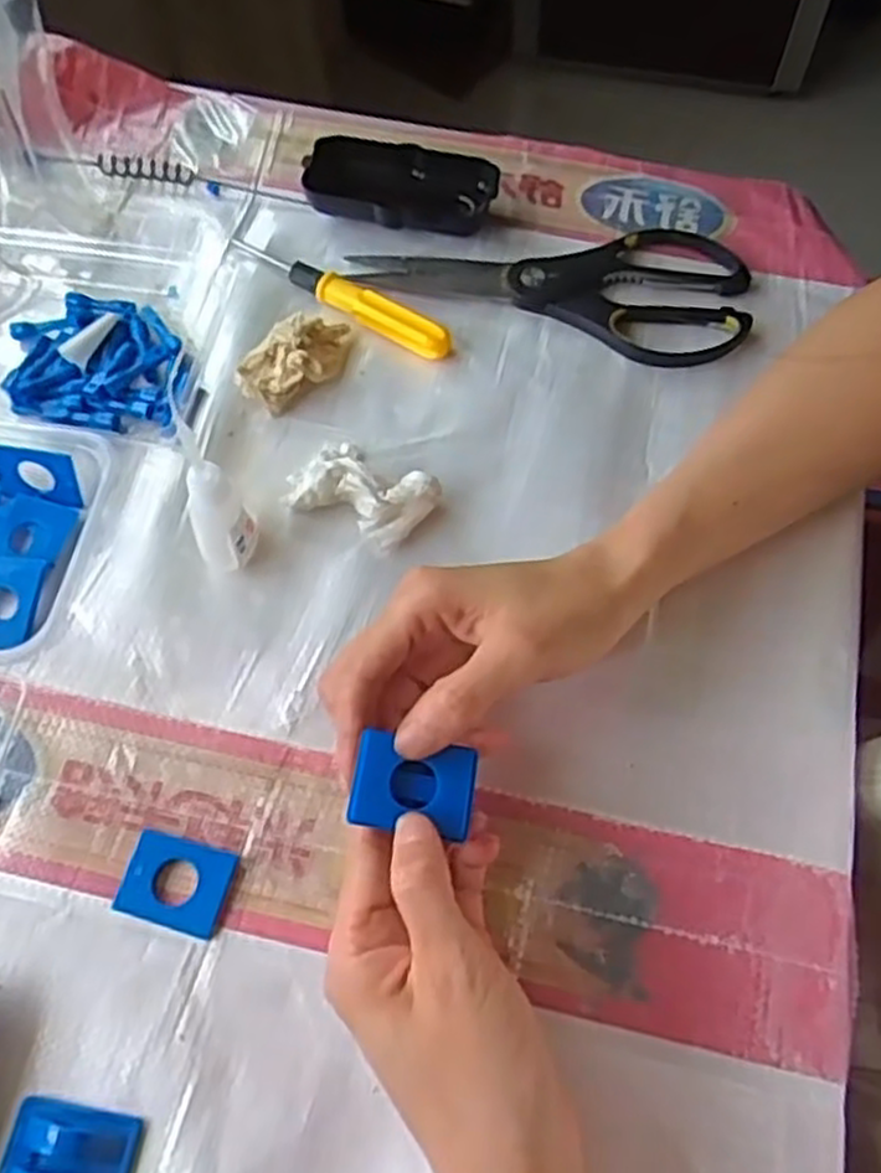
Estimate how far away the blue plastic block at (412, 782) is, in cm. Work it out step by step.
Edge pixels: (352, 776), (474, 798)
Actual size ≈ 4.5 cm
Size in pixels = √((474 − 352)² + (798 − 776)²) = 124 px
Focal length ≈ 910 px
Distance = focal length × actual size ÷ size in pixels = 910 × 4.5 ÷ 124 = 33.0 cm
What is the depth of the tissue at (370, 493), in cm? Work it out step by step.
Edge pixels: (305, 465), (425, 520)
Actual size ≈ 6.3 cm
Size in pixels = √((425 − 305)² + (520 − 465)²) = 132 px
Distance = focal length × actual size ÷ size in pixels = 910 × 6.3 ÷ 132 = 43.4 cm
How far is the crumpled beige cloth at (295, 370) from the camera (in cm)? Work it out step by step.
Edge pixels: (345, 322), (265, 408)
Actual size ≈ 6.1 cm
Size in pixels = √((345 − 265)² + (408 − 322)²) = 117 px
Distance = focal length × actual size ÷ size in pixels = 910 × 6.1 ÷ 117 = 47.4 cm
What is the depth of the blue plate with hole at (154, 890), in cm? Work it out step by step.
Edge pixels: (126, 865), (227, 900)
Actual size ≈ 4.2 cm
Size in pixels = √((227 − 126)² + (900 − 865)²) = 107 px
Distance = focal length × actual size ÷ size in pixels = 910 × 4.2 ÷ 107 = 35.7 cm
